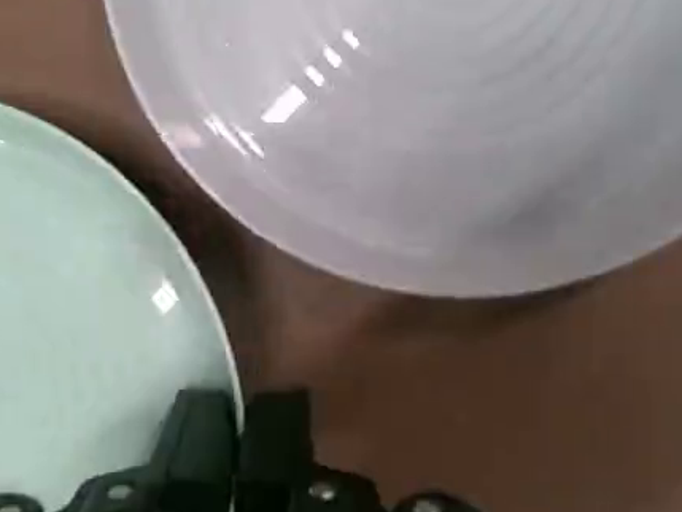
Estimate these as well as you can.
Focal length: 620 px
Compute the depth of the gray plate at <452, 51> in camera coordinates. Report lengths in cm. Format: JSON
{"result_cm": 16.9}
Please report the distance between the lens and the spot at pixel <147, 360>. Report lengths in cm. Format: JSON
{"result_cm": 17.6}
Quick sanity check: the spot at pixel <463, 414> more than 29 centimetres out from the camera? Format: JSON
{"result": false}
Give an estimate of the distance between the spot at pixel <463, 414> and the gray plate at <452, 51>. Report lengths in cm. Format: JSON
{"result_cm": 10.3}
